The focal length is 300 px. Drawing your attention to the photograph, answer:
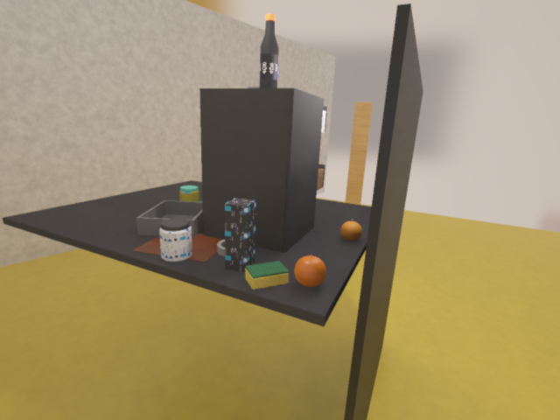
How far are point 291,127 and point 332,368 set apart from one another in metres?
1.350

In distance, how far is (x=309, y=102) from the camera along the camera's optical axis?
0.989m

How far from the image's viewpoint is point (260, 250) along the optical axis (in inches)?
39.57

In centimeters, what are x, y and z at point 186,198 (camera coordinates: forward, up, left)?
(140.4, 5.5, 43.1)

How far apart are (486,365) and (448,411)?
19.05 inches

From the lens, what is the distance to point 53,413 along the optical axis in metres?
1.317

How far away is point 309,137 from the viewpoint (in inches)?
40.97

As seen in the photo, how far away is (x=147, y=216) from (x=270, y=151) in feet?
1.830

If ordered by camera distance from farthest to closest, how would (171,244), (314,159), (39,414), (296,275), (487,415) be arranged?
(487,415) > (39,414) > (314,159) > (171,244) > (296,275)

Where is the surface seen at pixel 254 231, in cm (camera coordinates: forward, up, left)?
(88.0, -6.2, 7.5)

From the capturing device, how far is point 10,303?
2.072 metres

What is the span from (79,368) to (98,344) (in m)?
0.182

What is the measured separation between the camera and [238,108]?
3.085 ft

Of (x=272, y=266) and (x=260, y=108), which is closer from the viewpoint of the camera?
(x=272, y=266)

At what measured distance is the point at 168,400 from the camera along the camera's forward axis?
1.404 m

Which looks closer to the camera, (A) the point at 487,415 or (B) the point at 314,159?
(B) the point at 314,159

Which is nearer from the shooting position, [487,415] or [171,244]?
[171,244]

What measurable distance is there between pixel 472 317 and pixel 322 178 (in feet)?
5.522

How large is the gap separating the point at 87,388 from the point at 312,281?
1.389m

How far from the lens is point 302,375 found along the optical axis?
157.8cm

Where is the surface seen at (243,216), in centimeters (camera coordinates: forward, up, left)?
(81.0, -1.8, 9.7)

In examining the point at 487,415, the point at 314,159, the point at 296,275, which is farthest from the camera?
the point at 487,415

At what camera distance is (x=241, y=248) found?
0.836 meters
